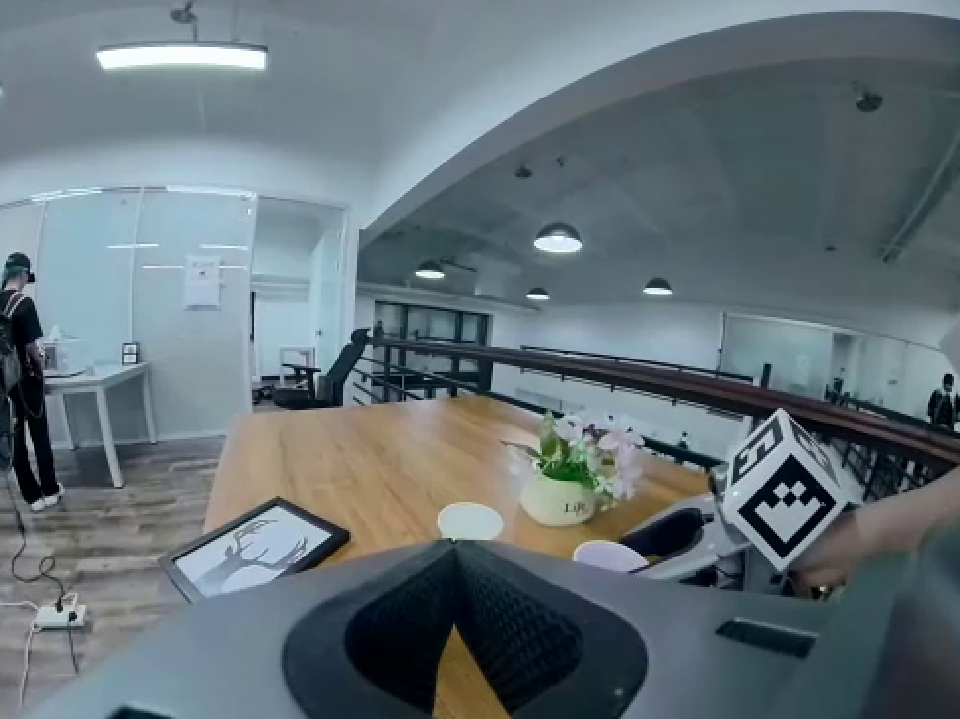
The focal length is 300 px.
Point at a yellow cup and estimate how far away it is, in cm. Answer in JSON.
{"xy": [470, 521], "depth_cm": 34.9}
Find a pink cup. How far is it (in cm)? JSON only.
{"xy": [610, 554], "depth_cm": 26.7}
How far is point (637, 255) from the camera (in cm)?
482.8
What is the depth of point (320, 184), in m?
2.534
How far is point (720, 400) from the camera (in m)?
0.649
